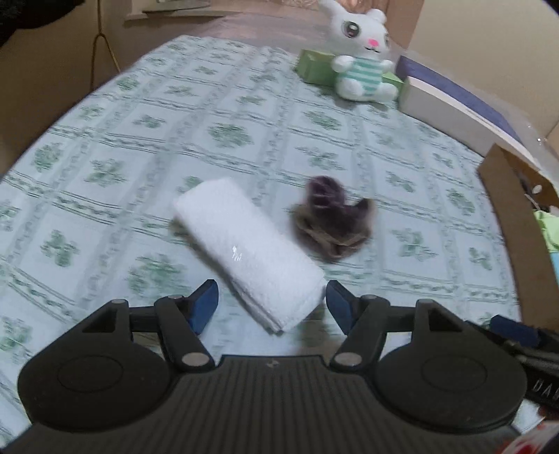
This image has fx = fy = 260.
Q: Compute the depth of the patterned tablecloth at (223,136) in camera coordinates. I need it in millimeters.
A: roughly 260 millimetres
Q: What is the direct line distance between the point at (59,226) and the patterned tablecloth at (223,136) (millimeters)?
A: roughly 185 millimetres
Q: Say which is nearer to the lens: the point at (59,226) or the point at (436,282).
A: the point at (59,226)
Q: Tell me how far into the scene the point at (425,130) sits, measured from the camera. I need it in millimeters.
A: roughly 376 millimetres
